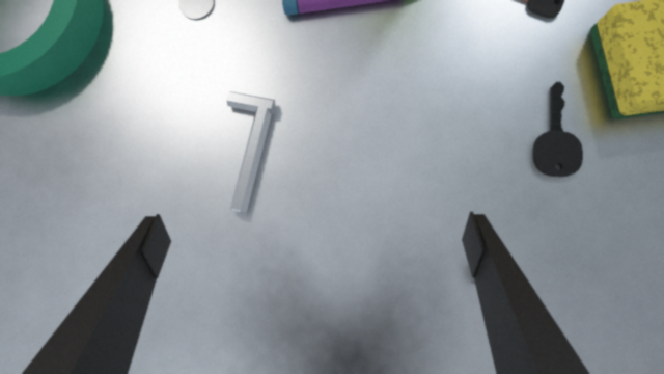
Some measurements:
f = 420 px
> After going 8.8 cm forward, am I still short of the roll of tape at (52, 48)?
yes
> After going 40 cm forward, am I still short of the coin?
no
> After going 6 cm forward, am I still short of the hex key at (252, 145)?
yes
